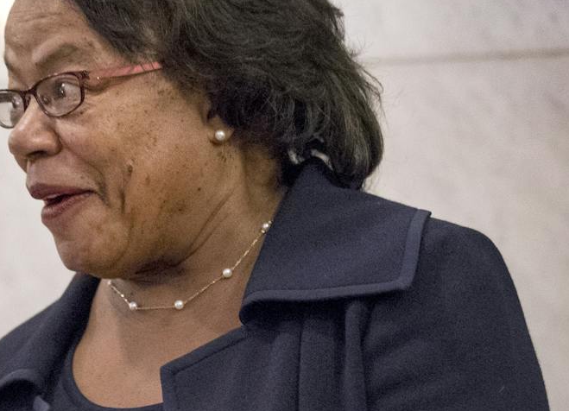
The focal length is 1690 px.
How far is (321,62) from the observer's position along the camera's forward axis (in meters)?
2.05

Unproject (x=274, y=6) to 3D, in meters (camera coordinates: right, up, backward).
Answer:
(-0.01, 0.24, -2.01)

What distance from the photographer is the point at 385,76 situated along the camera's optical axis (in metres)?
3.51

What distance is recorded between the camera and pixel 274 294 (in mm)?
1821

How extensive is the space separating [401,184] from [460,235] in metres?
1.67

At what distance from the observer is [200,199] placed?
1.98 meters

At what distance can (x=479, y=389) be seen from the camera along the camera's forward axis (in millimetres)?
1734

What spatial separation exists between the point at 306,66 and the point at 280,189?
157mm

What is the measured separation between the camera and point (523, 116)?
3.39 meters

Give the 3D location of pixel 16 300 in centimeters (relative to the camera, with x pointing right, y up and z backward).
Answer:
(-61, -22, -385)

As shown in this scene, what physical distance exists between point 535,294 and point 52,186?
5.18 ft

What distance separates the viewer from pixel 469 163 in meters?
3.43

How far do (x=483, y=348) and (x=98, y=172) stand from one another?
496 millimetres

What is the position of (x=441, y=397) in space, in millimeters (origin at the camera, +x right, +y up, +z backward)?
(160, -195, -1722)

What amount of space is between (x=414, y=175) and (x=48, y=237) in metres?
0.88

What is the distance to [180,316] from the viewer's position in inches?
78.2

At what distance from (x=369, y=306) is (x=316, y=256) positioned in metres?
0.11

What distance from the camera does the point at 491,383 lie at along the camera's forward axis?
174cm

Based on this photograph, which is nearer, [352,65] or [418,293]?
[418,293]
